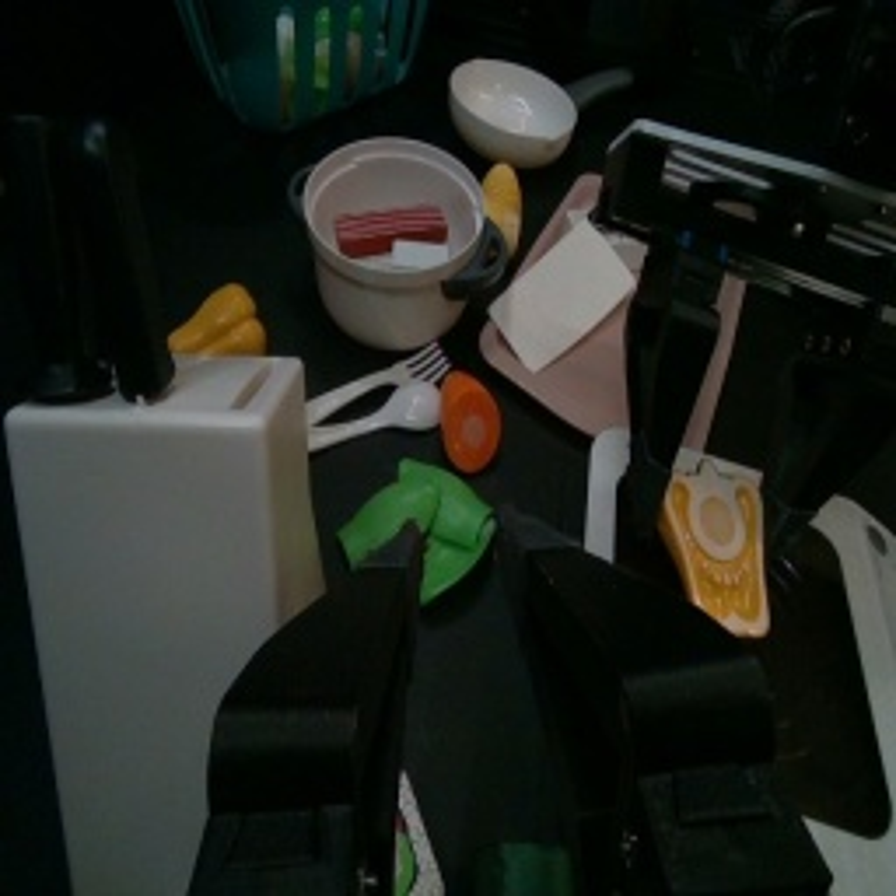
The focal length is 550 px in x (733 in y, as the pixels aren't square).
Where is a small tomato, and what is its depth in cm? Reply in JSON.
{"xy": [467, 425], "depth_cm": 28.4}
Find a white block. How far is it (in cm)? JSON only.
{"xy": [159, 530], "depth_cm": 13.8}
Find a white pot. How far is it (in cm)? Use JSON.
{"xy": [390, 302], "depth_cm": 29.8}
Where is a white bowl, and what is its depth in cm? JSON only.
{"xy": [516, 103], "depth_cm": 45.0}
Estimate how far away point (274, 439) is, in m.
0.14
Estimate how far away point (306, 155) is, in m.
0.42
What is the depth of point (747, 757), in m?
0.07
